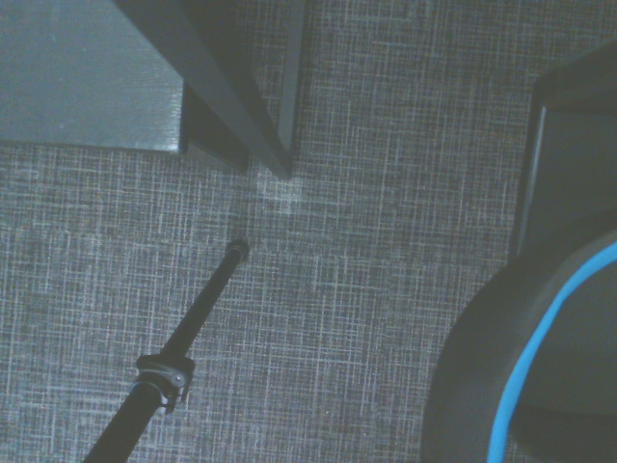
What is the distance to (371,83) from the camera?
0.806 m

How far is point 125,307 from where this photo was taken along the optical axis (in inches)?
32.48

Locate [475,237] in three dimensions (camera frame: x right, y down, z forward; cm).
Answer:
(22.9, 1.6, 80.8)

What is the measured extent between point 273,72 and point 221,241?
24.5 cm

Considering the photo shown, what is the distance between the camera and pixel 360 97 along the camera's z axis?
80.7 centimetres

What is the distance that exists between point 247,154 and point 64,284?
1.039ft

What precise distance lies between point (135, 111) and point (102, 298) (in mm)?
531

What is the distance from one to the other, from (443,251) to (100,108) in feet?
1.836

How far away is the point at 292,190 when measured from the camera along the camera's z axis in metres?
0.814

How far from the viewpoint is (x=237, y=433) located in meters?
0.824

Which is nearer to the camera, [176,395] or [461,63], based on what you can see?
[176,395]

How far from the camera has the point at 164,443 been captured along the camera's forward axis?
0.827 m

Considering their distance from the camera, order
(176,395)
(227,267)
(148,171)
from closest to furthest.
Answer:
1. (176,395)
2. (227,267)
3. (148,171)

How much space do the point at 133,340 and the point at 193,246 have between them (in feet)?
0.513

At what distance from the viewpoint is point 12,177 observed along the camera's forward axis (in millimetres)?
829

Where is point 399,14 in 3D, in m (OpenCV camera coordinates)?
(0.122, -0.288, 0.802)

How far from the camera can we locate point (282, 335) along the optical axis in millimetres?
818

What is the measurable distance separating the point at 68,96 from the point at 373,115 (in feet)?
1.679

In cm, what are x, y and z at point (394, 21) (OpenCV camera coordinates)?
(11.6, -27.9, 80.3)

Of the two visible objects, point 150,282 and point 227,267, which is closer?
point 227,267

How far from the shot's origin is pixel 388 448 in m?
0.821

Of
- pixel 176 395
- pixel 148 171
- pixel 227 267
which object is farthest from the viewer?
pixel 148 171

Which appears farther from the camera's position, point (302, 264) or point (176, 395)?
point (302, 264)
